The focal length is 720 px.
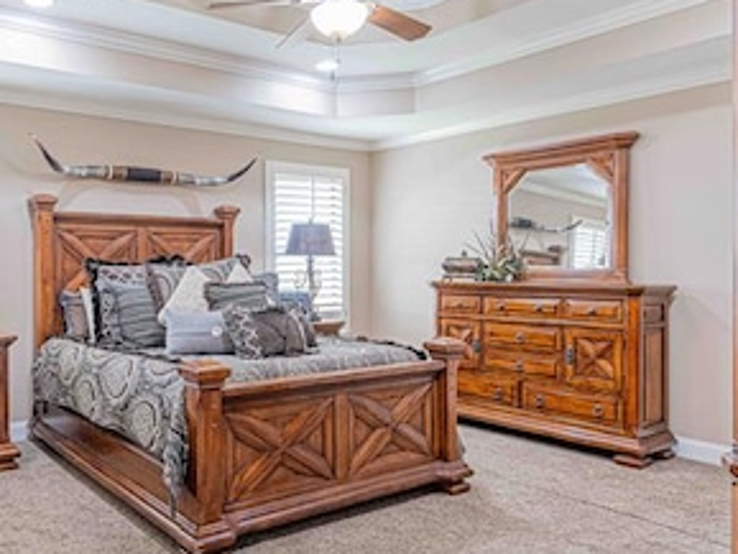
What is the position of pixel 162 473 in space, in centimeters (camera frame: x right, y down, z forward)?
(-96, 91, 317)

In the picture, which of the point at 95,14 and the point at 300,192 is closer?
the point at 95,14

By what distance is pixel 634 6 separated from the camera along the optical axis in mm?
4629

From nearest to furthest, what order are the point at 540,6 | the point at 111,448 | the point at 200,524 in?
the point at 200,524
the point at 111,448
the point at 540,6

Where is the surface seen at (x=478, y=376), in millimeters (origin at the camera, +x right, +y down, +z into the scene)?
(744, 738, 5648)

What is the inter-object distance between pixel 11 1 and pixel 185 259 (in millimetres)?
2270

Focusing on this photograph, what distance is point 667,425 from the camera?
524 centimetres

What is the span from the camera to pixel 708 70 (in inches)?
198

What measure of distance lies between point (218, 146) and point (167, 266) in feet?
4.56

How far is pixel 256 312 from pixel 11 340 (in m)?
1.55

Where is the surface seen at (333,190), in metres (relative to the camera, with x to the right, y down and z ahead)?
(-0.38, -0.81, 6.76)

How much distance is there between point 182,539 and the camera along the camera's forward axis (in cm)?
290

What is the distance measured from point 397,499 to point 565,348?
1.89 m

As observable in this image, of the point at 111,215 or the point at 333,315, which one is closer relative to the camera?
the point at 111,215

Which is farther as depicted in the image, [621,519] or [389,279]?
[389,279]

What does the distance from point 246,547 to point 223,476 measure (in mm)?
335

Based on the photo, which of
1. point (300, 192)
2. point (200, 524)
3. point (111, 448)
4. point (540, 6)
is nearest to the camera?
point (200, 524)

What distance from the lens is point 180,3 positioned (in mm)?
4081

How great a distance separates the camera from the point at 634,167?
543 cm

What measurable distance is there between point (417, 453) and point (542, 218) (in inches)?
102

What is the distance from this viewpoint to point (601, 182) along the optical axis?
5.56 metres

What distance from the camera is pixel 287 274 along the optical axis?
21.1 feet

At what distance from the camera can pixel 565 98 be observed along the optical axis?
5.62m
